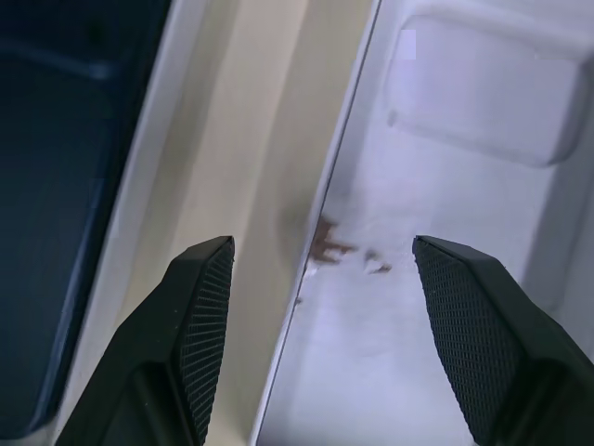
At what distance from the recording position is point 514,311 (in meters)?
0.064

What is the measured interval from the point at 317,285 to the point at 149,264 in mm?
61

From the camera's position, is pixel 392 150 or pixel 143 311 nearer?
pixel 143 311

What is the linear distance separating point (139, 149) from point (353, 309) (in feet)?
0.307

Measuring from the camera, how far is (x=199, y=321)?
69 mm

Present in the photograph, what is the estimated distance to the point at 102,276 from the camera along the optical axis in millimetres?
111

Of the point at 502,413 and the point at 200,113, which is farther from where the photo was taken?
the point at 200,113

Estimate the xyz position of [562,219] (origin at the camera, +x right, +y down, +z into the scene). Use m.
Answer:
(0.105, -0.001, 0.140)

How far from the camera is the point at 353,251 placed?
0.457 ft

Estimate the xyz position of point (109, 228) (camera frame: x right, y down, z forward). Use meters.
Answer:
(-0.056, 0.002, 0.112)

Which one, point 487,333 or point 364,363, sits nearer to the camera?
point 487,333

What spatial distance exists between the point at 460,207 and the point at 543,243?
1.42 inches

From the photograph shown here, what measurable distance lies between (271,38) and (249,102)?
0.026 metres

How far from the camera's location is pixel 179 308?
0.216ft

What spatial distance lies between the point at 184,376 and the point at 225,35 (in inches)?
4.85

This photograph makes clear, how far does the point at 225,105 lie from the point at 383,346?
0.360ft

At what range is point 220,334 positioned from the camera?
84mm

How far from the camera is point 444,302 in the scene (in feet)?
0.282

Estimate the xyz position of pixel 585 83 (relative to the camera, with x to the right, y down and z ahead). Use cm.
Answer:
(11.3, -5.4, 13.9)

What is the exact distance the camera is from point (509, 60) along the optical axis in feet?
0.460

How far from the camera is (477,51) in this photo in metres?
0.140
